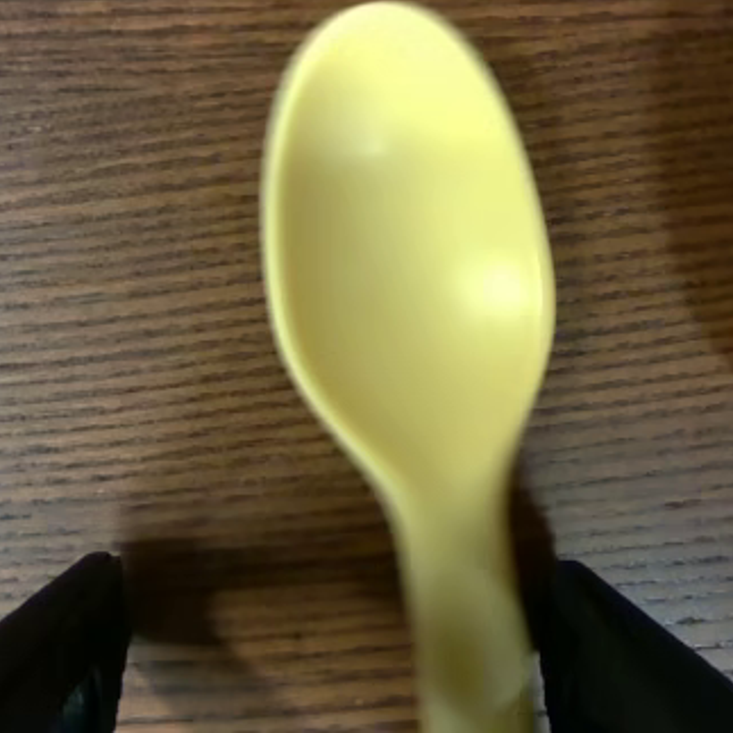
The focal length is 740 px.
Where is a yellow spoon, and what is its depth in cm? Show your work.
Position in the image: (407, 246)
Edges: (292, 374), (546, 361)
Size in pixels = √((546 − 292)² + (374 − 361)²) = 254 px
True size ≈ 3.1 cm
Depth = focal length × true size / size in pixels = 740 × 3.1 / 254 = 9.0 cm
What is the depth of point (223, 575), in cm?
9.8
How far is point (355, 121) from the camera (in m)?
0.088
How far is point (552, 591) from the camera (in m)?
0.088
